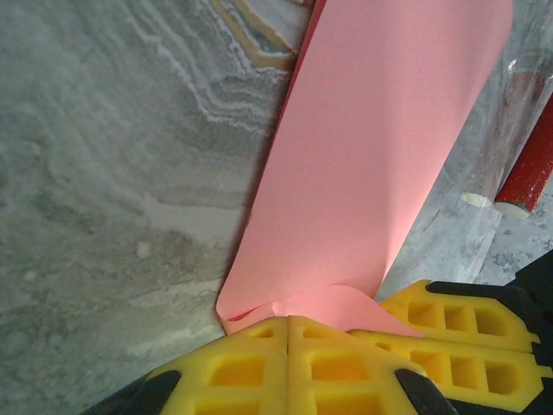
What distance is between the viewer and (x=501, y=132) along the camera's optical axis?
27.6cm

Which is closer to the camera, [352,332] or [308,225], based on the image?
[308,225]

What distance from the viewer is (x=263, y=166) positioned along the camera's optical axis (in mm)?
68

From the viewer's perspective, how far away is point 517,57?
0.728 ft

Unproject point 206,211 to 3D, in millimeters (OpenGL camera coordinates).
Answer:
(-13, -1, -61)

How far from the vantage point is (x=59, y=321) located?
4.7cm

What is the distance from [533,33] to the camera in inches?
9.26

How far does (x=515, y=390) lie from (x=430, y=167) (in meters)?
0.084

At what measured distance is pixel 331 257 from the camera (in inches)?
4.00

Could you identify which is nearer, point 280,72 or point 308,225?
point 280,72

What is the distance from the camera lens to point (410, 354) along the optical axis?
11.9 cm

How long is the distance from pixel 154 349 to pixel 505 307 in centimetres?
12.8

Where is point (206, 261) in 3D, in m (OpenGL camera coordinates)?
(-0.014, -0.010, -0.065)

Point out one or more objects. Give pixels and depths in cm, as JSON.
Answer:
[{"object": "red tube", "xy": [527, 164], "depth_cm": 39.4}]

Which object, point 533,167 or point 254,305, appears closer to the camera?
point 254,305

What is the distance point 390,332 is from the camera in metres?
0.123

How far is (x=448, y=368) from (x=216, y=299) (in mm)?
91

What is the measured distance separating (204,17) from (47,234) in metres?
0.036
